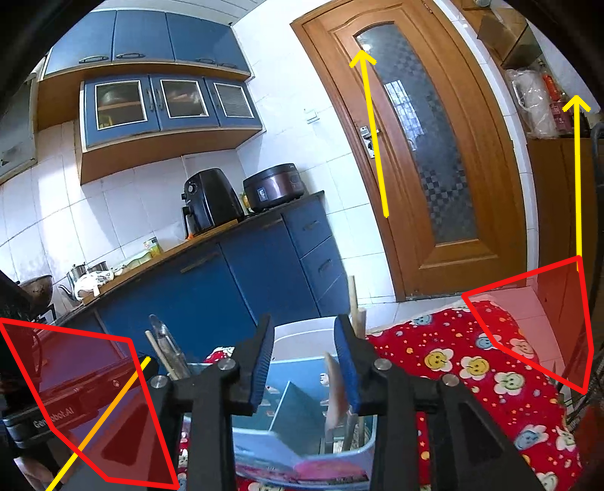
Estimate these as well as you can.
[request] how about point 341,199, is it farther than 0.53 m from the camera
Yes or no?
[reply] Yes
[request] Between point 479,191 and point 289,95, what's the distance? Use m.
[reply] 1.20 m
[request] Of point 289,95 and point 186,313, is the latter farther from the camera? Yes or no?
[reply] No
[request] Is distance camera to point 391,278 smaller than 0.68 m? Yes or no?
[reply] No
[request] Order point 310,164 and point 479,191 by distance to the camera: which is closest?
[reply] Point 479,191
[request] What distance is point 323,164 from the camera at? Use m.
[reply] 1.25 m
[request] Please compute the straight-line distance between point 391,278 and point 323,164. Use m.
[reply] 0.78 m
